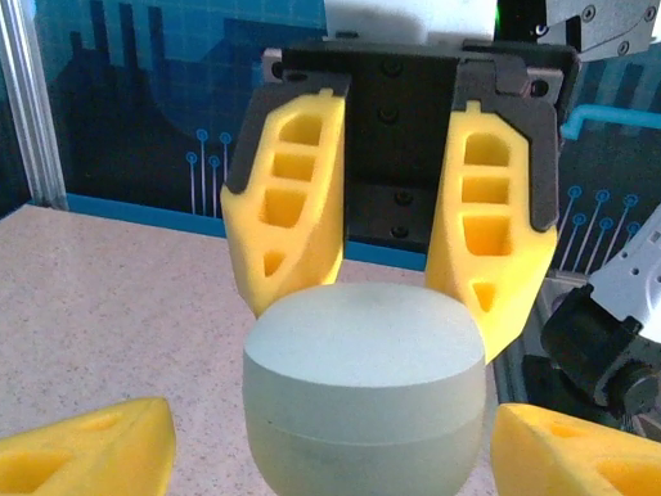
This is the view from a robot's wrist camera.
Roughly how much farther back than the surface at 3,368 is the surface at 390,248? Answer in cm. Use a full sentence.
The camera's distance to the surface at 390,248 is greater than its distance to the surface at 3,368 by 27.9 cm.

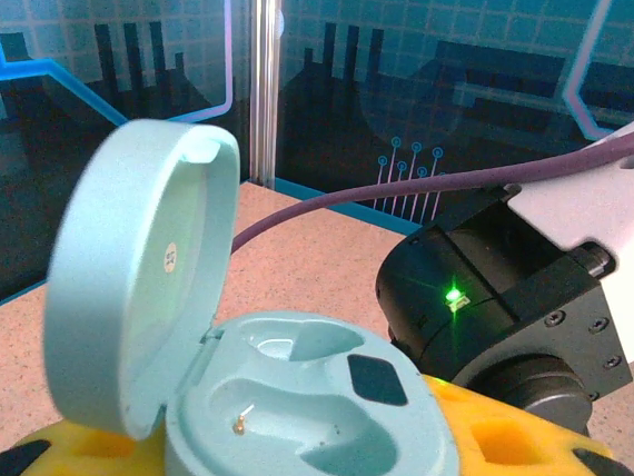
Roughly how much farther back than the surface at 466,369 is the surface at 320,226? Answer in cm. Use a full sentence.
The camera's distance to the surface at 320,226 is greater than its distance to the surface at 466,369 by 60.3 cm.

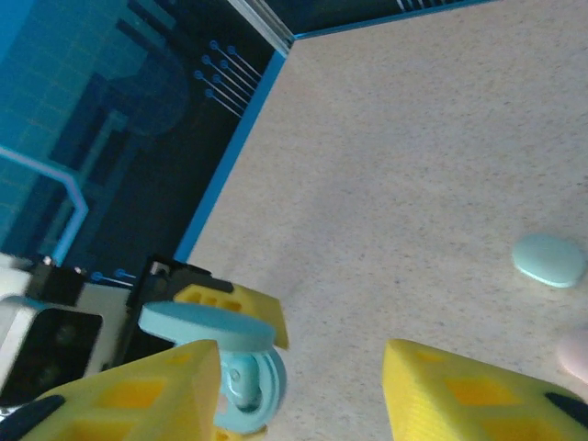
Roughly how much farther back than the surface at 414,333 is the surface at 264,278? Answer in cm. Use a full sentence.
The camera's distance to the surface at 264,278 is greater than its distance to the surface at 414,333 by 18.8 cm.

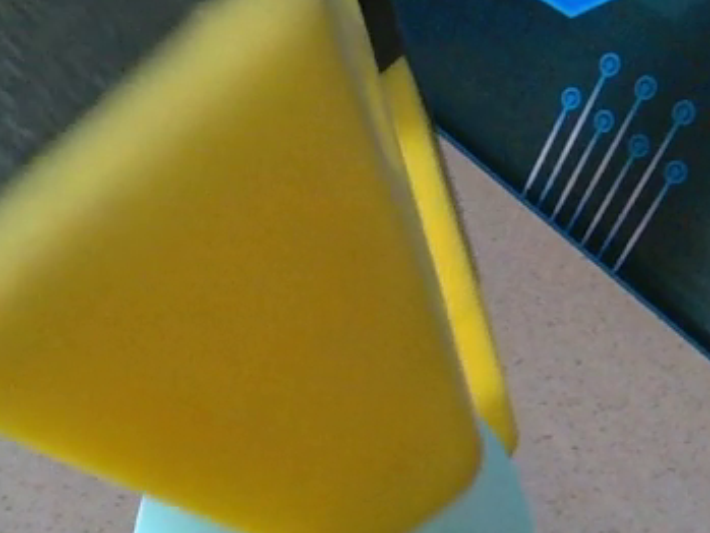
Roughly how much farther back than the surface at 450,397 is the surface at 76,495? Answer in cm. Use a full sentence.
The camera's distance to the surface at 76,495 is greater than its distance to the surface at 450,397 by 30.9 cm.

